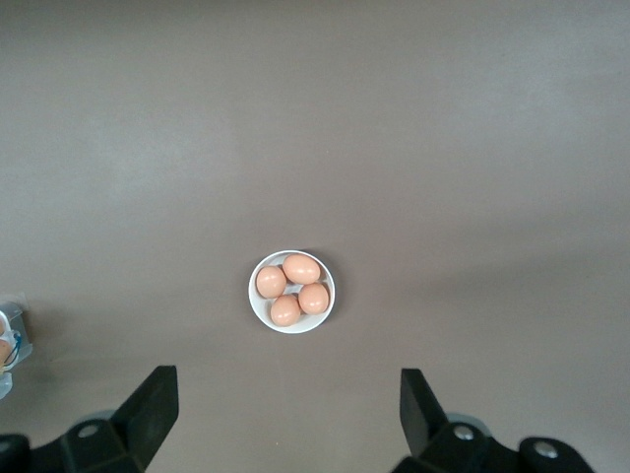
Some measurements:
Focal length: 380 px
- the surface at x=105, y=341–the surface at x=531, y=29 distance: 30.2 inches.
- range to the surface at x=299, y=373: 23.4 inches.
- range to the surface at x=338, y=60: 20.4 inches.
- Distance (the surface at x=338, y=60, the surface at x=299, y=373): 18.3 inches.
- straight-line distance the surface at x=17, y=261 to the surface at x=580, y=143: 33.4 inches.
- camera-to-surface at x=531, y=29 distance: 19.8 inches.
